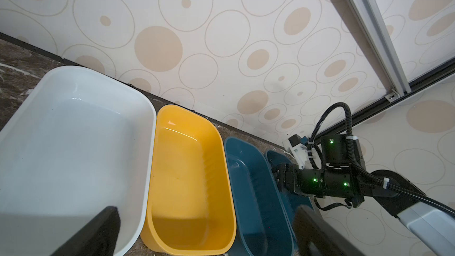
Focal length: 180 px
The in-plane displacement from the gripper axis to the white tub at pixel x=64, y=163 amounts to 202 mm left and 83 mm down.
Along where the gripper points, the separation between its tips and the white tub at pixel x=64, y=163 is 134 mm.
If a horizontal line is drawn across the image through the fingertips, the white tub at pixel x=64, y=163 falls above it.
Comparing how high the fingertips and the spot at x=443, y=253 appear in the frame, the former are higher.
